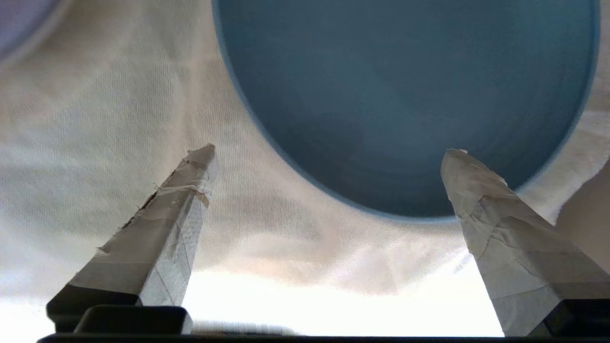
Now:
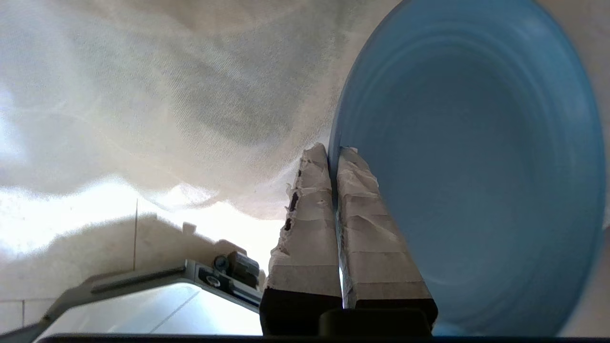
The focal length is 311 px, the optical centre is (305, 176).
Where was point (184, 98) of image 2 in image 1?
[30, 209]
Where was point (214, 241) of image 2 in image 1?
hidden
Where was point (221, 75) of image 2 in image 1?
[59, 168]
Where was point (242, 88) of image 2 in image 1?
[92, 173]
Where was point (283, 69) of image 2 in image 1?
[130, 134]
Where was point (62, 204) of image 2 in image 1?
hidden
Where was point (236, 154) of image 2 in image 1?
hidden
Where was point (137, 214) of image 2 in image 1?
hidden
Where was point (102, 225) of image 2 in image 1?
hidden
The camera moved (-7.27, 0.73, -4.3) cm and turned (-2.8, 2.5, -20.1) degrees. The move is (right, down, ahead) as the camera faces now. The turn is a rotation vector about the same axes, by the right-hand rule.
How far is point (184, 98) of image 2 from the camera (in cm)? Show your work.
Match in image 1: (30, 209)
Lens distortion: small
Corrected for the turn = (30, 209) rotated by (2.8, -2.5, 20.1) degrees = (12, 92)
Parallax in x = 12 - 184 = -172 px
Pixels from centre = 12 - 305 = -293 px
Depth = (focal length * move right - pixels from centre * move ahead) / parallax = (311 * (-7.27) - (-293) * (-4.3)) / (-172) = (-2260.97 - 1259.9) / (-172) = -3520.87 / (-172) = 20.5 cm
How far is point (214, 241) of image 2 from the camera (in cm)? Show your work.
Match in image 1: hidden, so can't triangulate
Estimated depth ~ 65.5 cm
